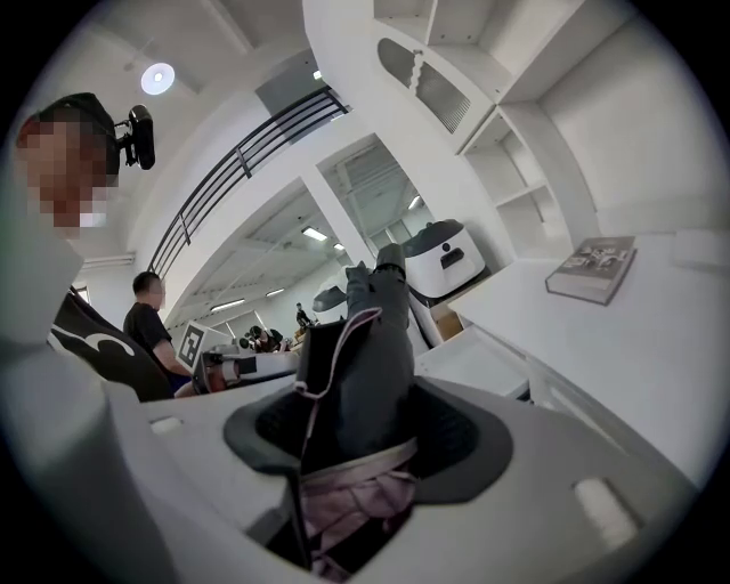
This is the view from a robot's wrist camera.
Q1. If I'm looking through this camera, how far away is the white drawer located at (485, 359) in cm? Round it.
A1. Approximately 53cm

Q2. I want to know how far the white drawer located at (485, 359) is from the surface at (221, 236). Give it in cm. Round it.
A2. Approximately 285cm

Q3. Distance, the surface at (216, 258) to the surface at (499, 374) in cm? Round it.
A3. Approximately 314cm

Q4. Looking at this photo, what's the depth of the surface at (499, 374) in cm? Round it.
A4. Approximately 44cm

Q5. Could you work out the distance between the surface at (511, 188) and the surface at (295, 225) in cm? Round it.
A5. Approximately 346cm

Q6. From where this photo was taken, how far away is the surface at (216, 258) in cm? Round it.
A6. Approximately 202cm

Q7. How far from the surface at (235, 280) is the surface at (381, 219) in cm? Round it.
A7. Approximately 376cm

